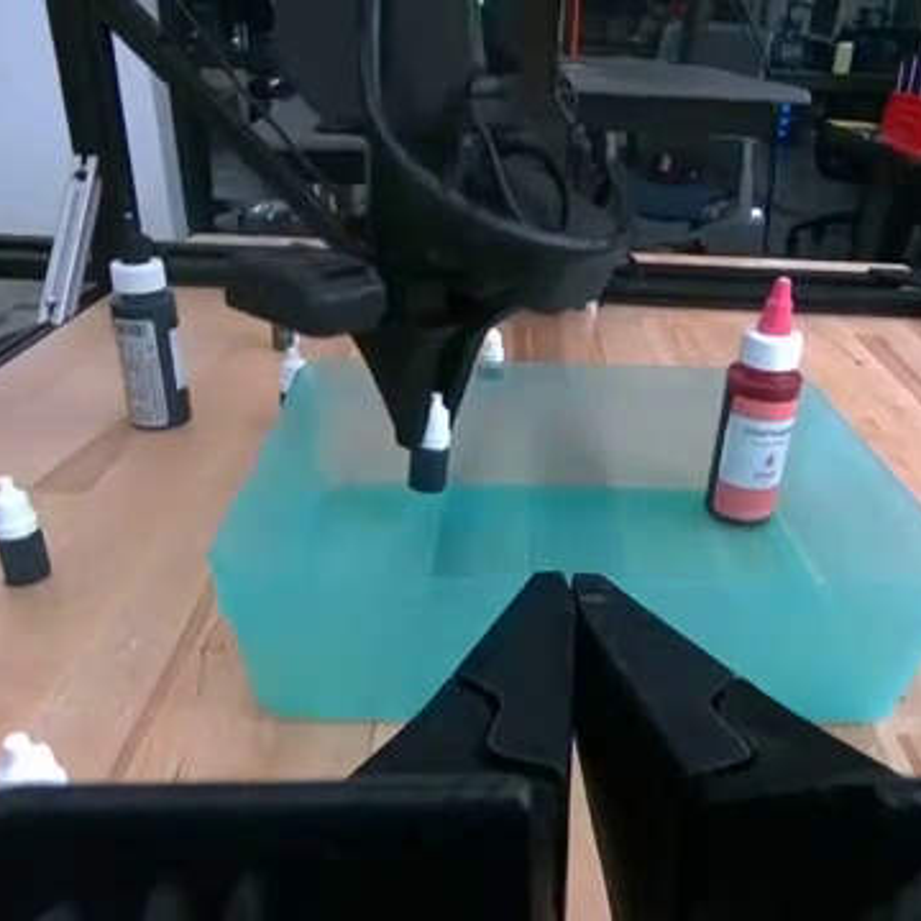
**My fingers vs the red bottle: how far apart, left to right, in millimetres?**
Right by 112 mm.

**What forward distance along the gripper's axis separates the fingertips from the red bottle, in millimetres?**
Around 274 mm.

